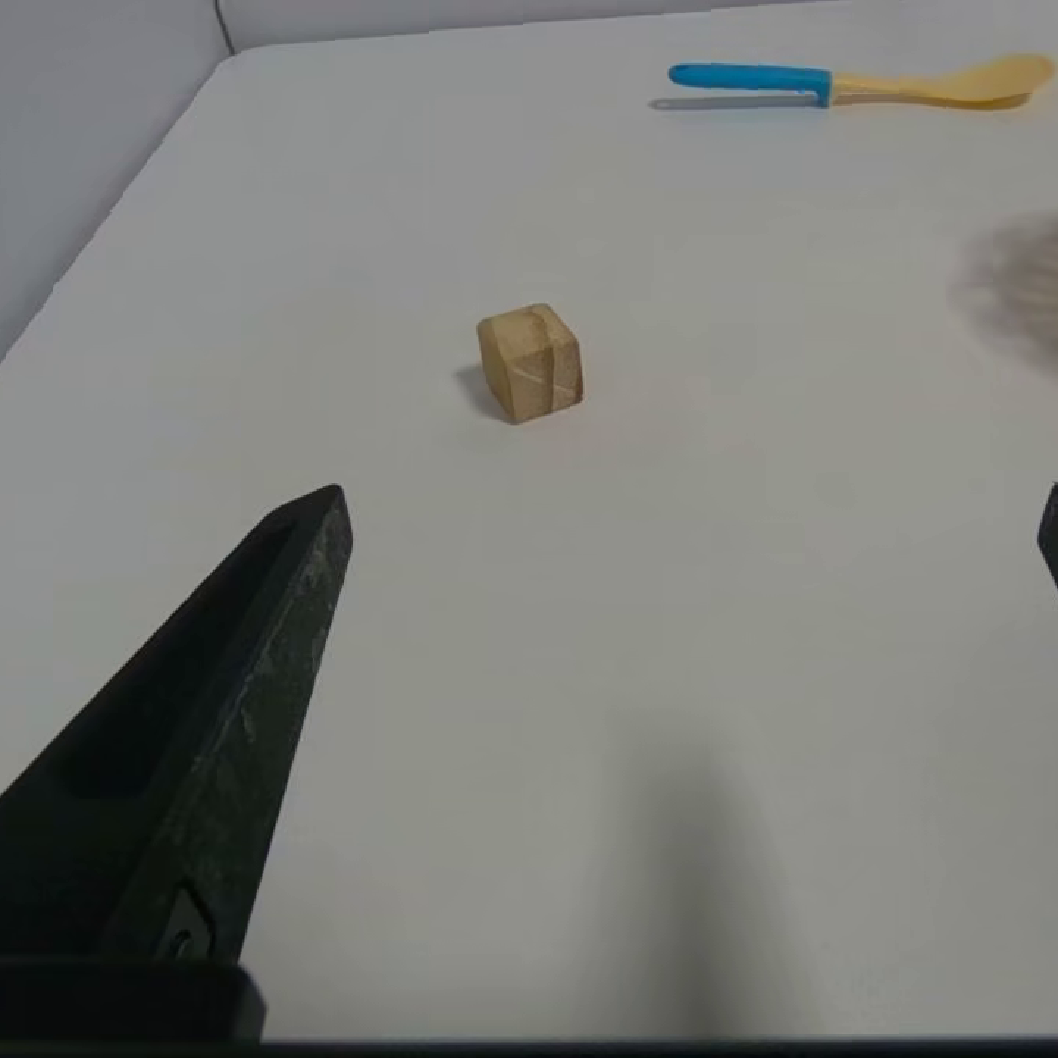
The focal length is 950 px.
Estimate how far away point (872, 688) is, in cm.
23.0
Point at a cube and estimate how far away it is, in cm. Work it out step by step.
Position in the image: (529, 343)
Opposite edges: (515, 310), (549, 412)
Size in pixels = sqrt((549 - 515)^2 + (412 - 310)^2) = 108 px
Actual size ≈ 3.4 cm
Distance from the camera = focal length * actual size / size in pixels = 950 * 3.4 / 108 = 29.9 cm
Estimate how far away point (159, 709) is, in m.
0.084
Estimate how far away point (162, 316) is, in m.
0.374
